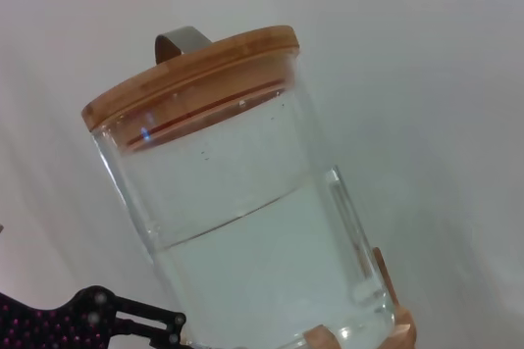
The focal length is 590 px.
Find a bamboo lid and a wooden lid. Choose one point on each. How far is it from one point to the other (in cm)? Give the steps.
Bamboo lid: at (238, 55), depth ≈ 36.6 cm
Wooden lid: at (149, 85), depth ≈ 36.0 cm
Difference in the image plane ≈ 5.7 cm
Depth difference = 36.6 - 36.0 = 0.6 cm
Total distance = √(difference in the image plane² + depth difference²) = √(5.7² + 0.6²) = 5.7 cm
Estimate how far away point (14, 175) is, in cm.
128.1
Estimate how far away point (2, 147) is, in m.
1.27
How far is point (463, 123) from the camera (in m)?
0.47
